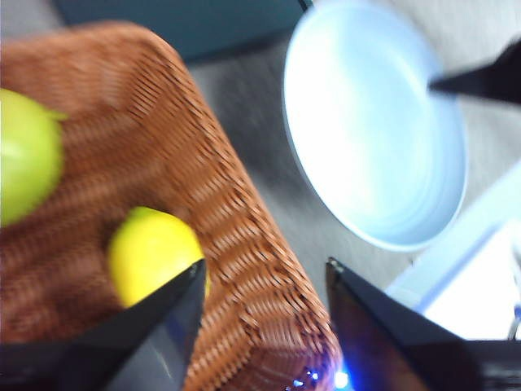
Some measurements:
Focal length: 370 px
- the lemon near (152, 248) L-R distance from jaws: 2.7 in to the left
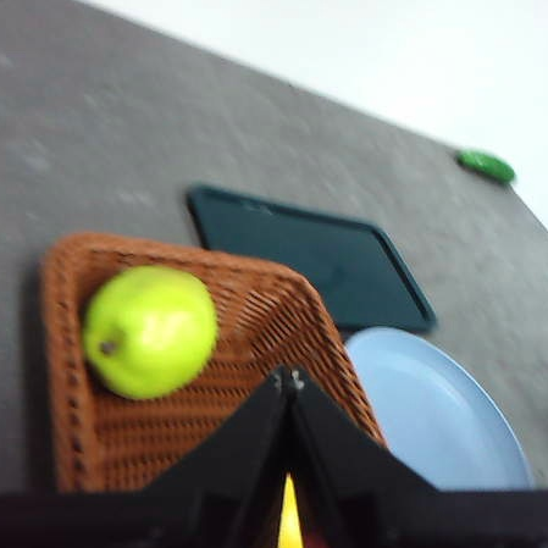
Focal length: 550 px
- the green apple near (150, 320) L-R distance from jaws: 2.8 in to the left
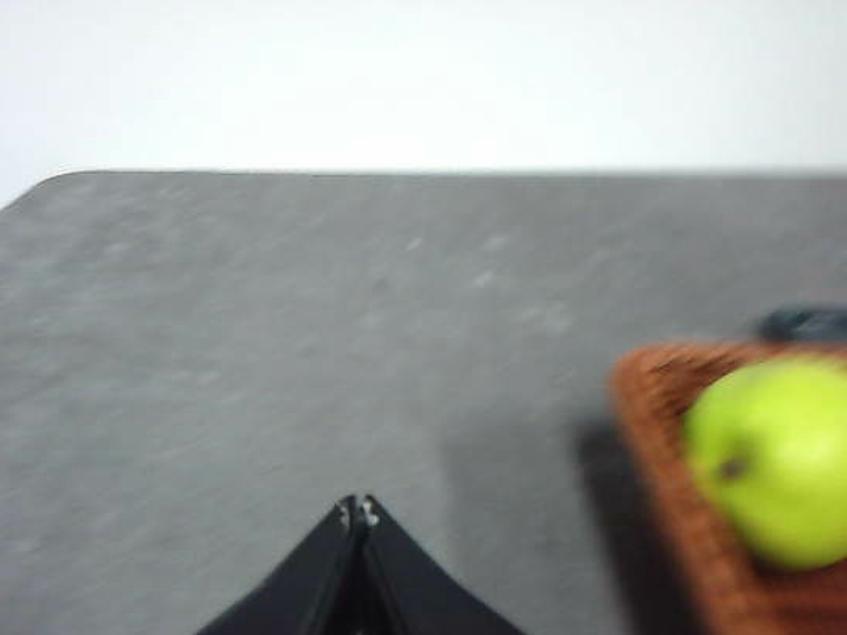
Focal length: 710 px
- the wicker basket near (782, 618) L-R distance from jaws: 5.8 in to the right
